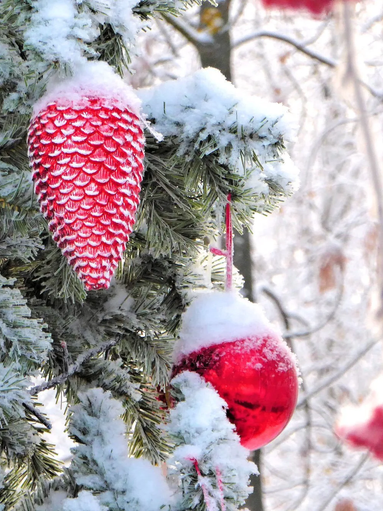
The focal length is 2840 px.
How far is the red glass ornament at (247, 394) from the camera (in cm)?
182.0
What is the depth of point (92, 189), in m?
1.750
